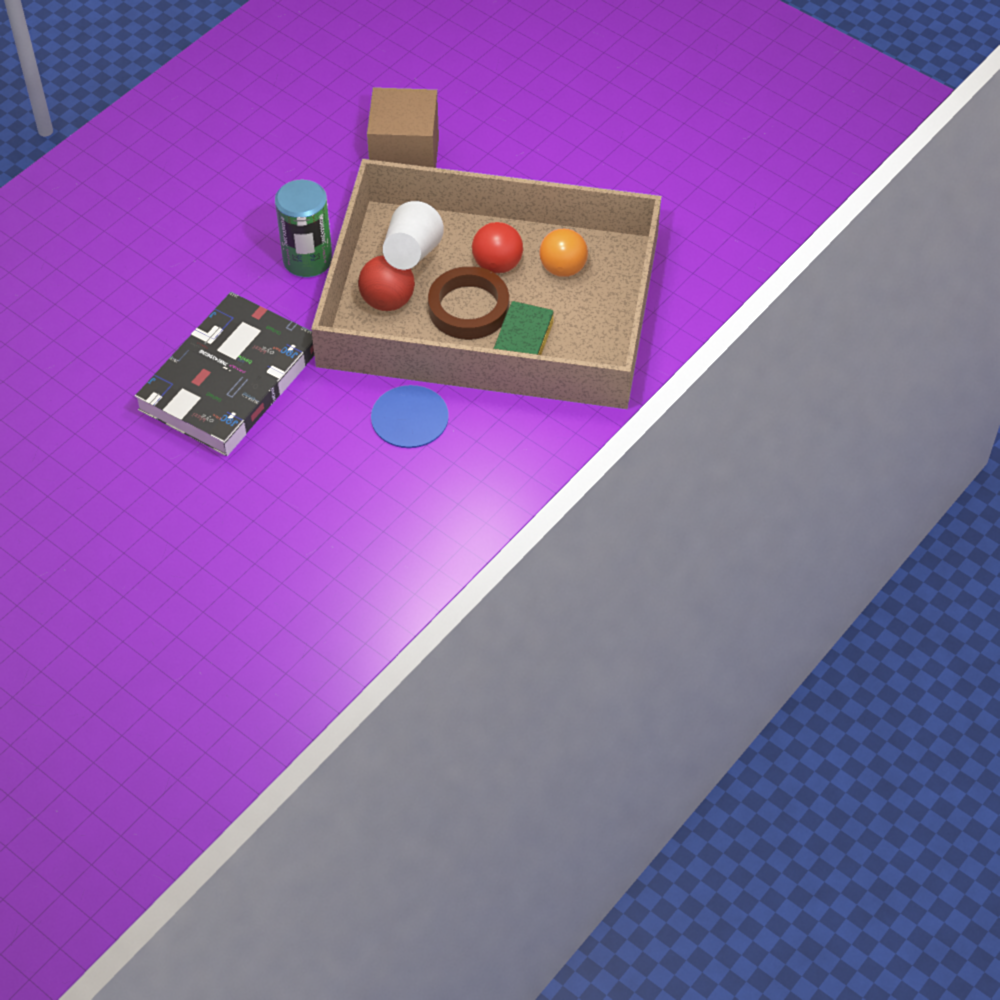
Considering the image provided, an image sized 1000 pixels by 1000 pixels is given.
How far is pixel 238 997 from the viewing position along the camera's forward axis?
6.153ft

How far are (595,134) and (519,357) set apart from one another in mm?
481

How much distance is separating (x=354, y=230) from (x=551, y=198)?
10.38 inches

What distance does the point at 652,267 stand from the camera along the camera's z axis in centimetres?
265.5

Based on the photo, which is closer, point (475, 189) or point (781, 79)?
point (475, 189)

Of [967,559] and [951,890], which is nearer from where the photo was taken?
[951,890]

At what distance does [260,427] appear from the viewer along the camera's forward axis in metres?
2.501

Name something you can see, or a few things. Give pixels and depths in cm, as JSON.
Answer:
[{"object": "sponge", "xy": [525, 329], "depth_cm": 255.5}, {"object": "can", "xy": [304, 228], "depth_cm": 256.5}]

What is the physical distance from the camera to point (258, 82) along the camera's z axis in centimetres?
286.1

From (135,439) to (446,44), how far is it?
0.809m

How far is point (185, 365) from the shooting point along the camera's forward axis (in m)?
2.522

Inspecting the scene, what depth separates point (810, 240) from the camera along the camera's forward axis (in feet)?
6.845

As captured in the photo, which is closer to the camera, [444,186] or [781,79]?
[444,186]

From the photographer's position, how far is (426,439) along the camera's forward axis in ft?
8.152

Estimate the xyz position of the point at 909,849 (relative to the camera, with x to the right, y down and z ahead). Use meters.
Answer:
(0.603, 0.514, 2.955)

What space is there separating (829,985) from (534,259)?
1.102 metres

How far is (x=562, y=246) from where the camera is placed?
8.507ft

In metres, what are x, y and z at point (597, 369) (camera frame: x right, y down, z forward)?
(0.120, -0.160, 2.463)
